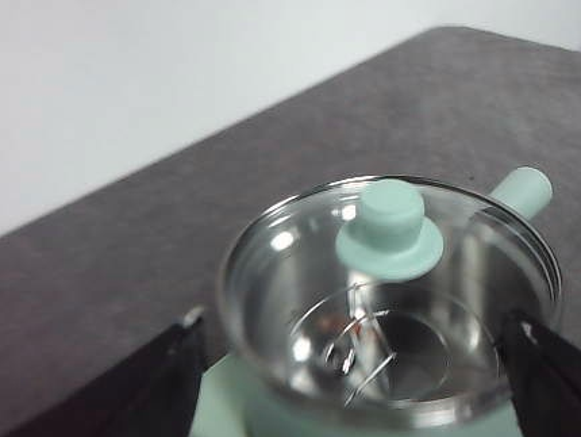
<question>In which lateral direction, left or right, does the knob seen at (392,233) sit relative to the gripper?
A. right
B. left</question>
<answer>A</answer>
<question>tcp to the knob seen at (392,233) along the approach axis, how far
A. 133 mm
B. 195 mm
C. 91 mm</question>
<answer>A</answer>
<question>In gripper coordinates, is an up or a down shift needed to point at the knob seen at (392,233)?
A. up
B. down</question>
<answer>B</answer>
